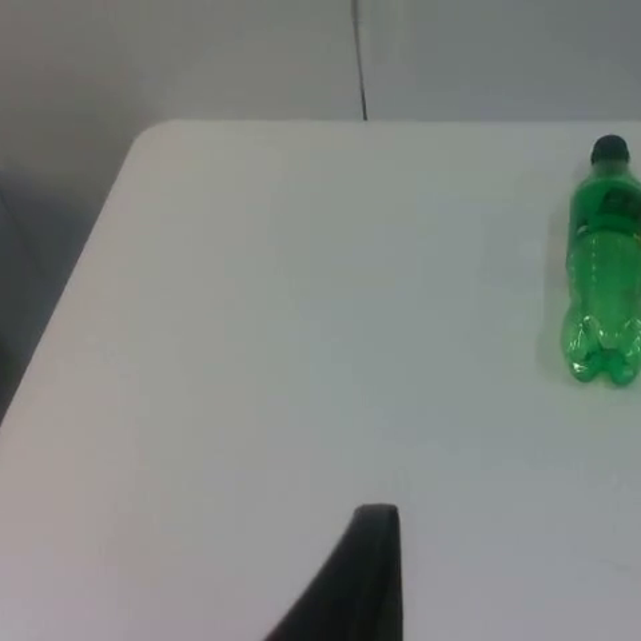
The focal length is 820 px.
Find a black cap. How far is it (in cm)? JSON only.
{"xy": [610, 147], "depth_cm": 66.4}
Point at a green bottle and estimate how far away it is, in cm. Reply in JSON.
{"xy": [608, 337], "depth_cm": 52.7}
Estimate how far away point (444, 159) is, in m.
0.730
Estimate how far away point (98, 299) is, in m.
0.623
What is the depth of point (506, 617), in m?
0.453
